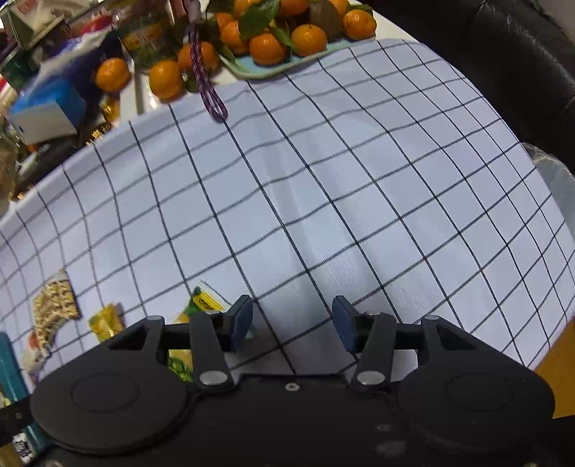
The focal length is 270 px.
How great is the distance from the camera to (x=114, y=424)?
3.4cm

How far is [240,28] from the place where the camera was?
0.676 ft

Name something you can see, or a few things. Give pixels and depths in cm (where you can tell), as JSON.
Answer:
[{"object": "purple cord", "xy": [201, 75]}, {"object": "green pea packet", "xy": [206, 300], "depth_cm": 16.3}, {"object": "black seat", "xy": [520, 72]}]

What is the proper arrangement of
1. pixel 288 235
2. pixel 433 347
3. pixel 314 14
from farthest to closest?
pixel 314 14, pixel 288 235, pixel 433 347

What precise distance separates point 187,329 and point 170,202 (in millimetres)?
139

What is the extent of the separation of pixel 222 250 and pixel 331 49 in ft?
0.766

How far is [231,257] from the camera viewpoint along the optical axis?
0.179 metres

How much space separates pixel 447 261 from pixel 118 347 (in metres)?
0.199

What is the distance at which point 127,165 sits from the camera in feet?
0.664

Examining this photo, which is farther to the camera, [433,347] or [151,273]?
[151,273]

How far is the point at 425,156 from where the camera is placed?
7.93 inches

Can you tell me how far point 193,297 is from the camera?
16.3 cm

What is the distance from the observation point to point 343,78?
23.3cm

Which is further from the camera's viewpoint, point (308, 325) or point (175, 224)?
point (175, 224)

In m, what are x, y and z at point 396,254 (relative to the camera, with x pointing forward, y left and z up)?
(0.176, -0.070, -0.013)

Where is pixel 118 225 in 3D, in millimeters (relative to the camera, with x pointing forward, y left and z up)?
(191, 148, 9)

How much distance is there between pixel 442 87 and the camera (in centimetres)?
23.0
